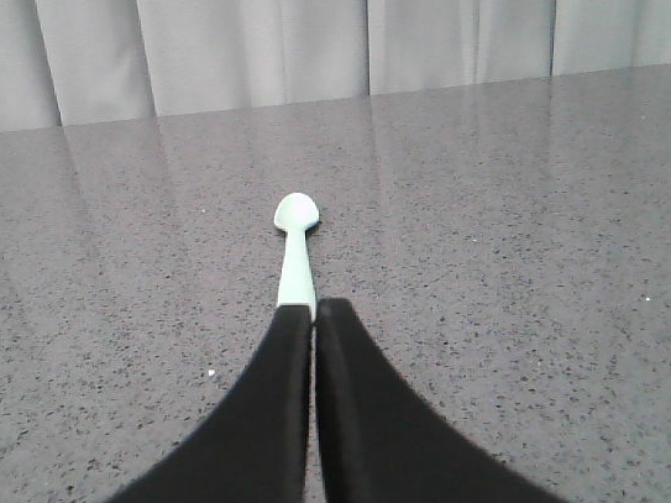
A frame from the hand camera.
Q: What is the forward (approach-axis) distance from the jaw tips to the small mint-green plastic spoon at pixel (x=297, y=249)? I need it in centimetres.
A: Close to 24.5 centimetres.
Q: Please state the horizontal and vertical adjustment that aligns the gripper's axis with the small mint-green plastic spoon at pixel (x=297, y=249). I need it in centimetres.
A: You'd move 0.3 centimetres left and 10.7 centimetres down.
